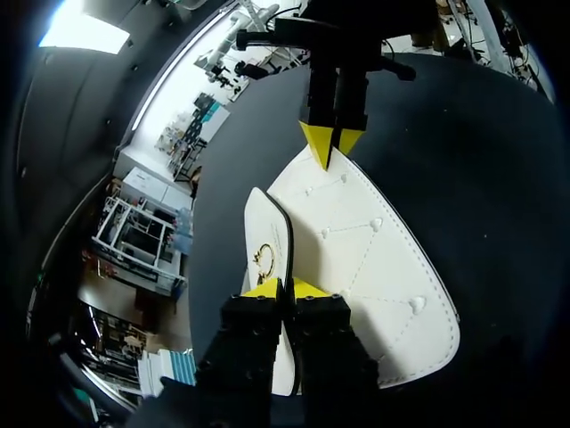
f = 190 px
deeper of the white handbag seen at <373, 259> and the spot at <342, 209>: The spot at <342, 209>.
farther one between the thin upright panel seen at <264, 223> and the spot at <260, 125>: The spot at <260, 125>.
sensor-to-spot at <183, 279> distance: 2950 millimetres.
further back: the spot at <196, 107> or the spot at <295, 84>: The spot at <196, 107>.
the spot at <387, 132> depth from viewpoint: 178 millimetres.
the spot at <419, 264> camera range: 76 millimetres.
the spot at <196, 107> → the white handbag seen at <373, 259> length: 5801 millimetres.
